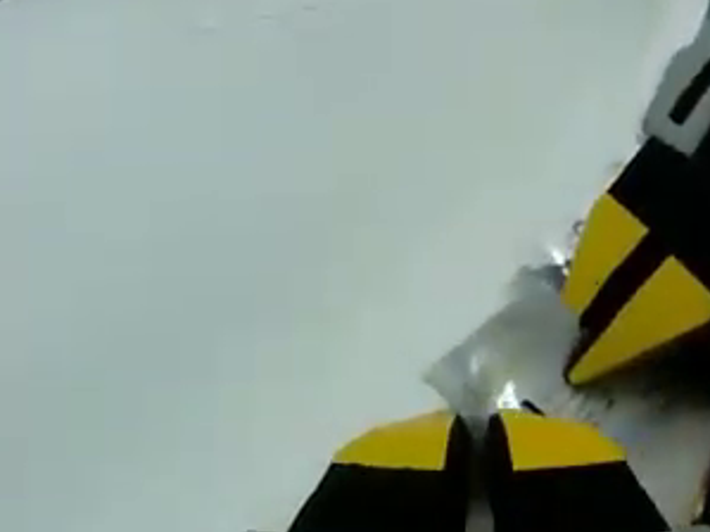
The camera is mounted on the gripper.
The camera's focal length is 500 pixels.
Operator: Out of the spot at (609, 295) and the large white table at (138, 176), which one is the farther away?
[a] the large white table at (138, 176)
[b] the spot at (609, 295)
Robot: [a] the large white table at (138, 176)
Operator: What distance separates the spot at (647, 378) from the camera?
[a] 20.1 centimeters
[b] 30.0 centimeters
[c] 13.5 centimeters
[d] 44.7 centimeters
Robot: [c] 13.5 centimeters
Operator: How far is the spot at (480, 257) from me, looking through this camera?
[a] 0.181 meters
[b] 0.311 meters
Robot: [a] 0.181 meters
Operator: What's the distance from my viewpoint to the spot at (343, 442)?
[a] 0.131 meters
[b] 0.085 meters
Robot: [a] 0.131 meters
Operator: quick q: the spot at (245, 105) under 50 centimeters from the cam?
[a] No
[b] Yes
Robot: [b] Yes
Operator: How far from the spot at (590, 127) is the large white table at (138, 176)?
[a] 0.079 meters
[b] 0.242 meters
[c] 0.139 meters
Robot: [b] 0.242 meters
